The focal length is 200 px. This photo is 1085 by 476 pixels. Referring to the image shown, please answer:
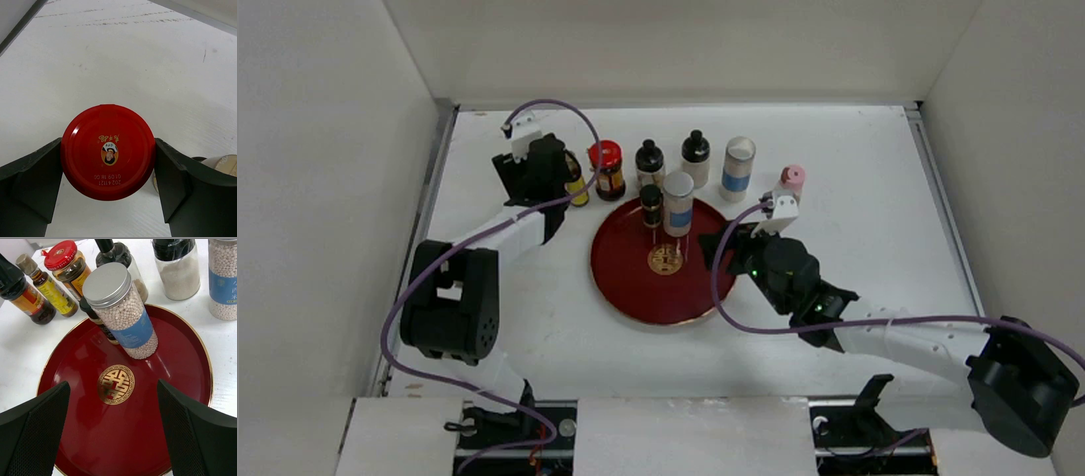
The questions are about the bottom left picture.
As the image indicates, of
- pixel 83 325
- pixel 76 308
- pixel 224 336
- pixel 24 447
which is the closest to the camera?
pixel 24 447

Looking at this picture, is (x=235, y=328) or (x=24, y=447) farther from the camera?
(x=235, y=328)

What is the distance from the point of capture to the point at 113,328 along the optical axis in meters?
0.252

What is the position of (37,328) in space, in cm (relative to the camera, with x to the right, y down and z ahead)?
(-20.5, -7.5, 49.3)

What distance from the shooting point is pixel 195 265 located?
30.2cm

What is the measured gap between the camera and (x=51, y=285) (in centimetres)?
39.0

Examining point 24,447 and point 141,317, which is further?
point 141,317

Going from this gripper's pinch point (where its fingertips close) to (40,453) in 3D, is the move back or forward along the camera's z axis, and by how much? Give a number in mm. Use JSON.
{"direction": "back", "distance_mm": 55}

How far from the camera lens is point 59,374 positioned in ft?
1.277

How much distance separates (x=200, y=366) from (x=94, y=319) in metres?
0.173

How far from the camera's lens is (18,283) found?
0.392 metres

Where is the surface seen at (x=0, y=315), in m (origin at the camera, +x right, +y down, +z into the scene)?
(-0.369, -0.131, 0.605)

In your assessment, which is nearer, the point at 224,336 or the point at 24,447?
the point at 24,447

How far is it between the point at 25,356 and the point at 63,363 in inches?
5.17

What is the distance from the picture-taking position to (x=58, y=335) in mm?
449

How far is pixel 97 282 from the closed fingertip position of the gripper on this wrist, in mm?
131

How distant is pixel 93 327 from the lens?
0.405 meters

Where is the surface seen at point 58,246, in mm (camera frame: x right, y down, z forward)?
(-105, -196, 342)

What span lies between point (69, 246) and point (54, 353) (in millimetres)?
195

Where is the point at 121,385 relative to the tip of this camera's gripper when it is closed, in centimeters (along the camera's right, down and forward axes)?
(0.9, 2.6, 17.5)

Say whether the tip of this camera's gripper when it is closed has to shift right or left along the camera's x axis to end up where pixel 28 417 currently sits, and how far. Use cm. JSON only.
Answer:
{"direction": "left", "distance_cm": 3.5}

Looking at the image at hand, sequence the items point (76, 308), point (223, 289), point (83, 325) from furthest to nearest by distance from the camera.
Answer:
point (76, 308) > point (83, 325) > point (223, 289)

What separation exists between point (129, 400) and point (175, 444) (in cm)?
20.8

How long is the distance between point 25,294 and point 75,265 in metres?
0.146

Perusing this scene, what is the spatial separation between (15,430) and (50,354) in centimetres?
37.7

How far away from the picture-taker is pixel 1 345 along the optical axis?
1.739ft

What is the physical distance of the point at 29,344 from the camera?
0.479 meters
